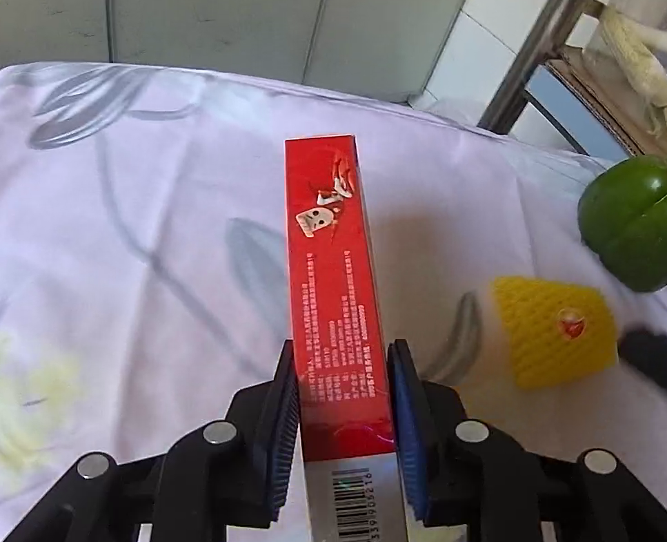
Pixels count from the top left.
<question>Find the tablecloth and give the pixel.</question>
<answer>89,221</answer>
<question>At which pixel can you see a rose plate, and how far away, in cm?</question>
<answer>I don't see any rose plate in this image.</answer>
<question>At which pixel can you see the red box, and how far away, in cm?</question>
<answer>341,290, 11.4 cm</answer>
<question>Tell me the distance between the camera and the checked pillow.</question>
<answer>I can't see the checked pillow here.</answer>
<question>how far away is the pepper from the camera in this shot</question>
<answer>It's about 20.9 cm away.</answer>
